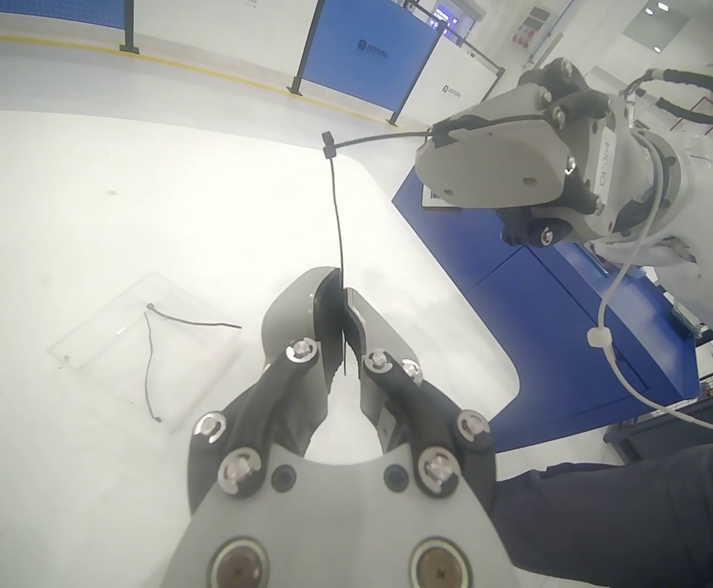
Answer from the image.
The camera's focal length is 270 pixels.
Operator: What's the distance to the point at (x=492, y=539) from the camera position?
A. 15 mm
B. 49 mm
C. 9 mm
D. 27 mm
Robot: B.
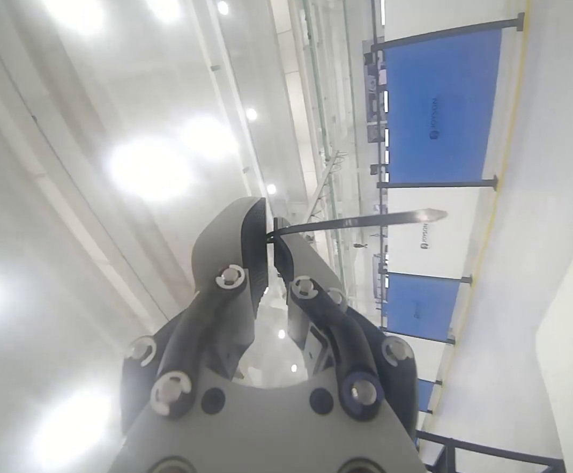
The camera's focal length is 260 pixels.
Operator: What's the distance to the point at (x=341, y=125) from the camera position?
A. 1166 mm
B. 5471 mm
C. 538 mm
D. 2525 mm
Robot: B.
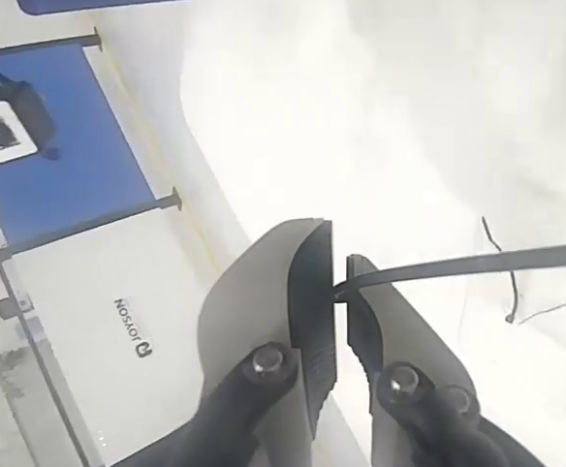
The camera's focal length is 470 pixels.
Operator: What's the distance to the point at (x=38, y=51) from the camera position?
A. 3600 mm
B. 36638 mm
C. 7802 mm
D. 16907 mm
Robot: A.
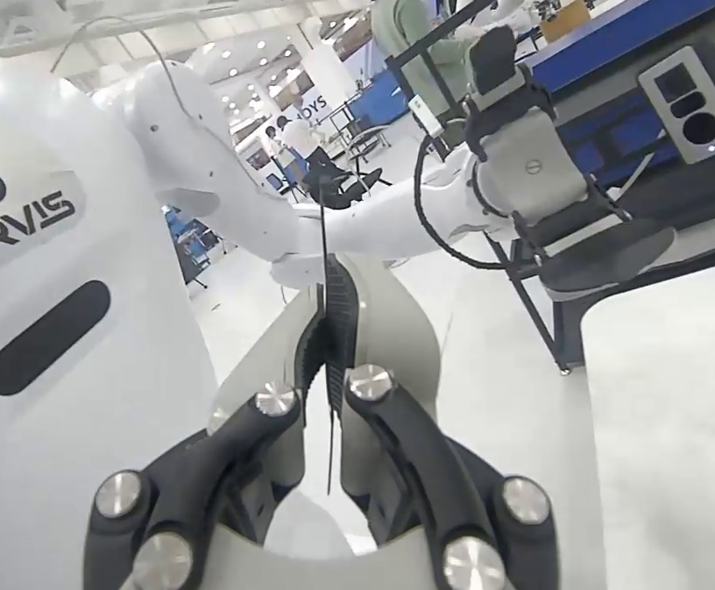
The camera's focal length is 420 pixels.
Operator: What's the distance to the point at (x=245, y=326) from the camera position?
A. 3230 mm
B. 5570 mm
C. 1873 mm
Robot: A.
